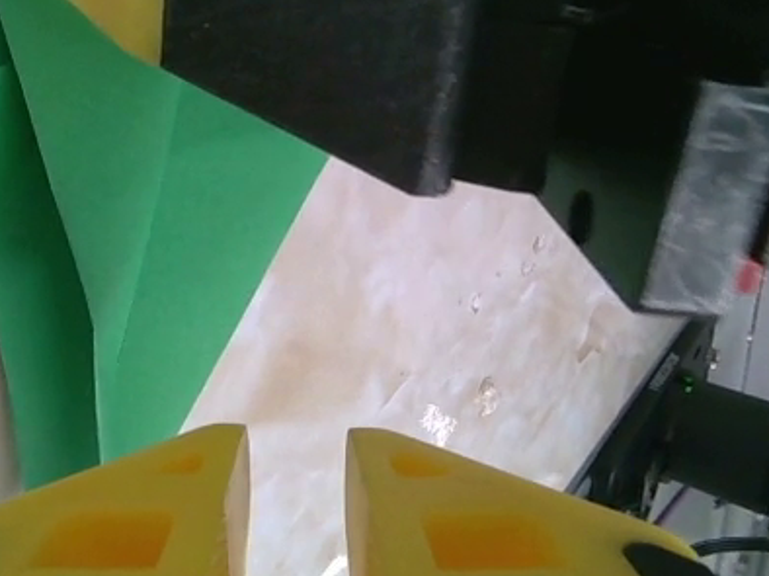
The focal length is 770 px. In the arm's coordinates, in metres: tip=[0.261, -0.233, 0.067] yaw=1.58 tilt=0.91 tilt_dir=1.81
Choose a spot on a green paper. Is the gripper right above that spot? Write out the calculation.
Green paper: at (139, 204)
Going straight down, the gripper lands at: (53, 339)
Gap right in the picture ≈ 0.019 m
Gap up in the picture ≈ 0.019 m
Picture right, in the arm's axes = (cos(yaw), sin(yaw)) = (cos(1.58), sin(1.58)) = (-0.009, 1.000)
Picture up, in the arm's axes = (-sin(yaw), cos(yaw)) = (-1.000, -0.009)
Move = gap right * picture right + gap up * picture up = 0.019 * (-0.009, 1.000) + 0.019 * (-1.000, -0.009) = (-0.019, 0.019) m
Goal = tip + move = (0.261, -0.233) + (-0.019, 0.019) = (0.242, -0.214) m
Distance to move = sqrt((-0.019)^2 + 0.019^2) = 0.027 m
Lined up (within 0.02 m)? 0.027 >= 0.02, so no
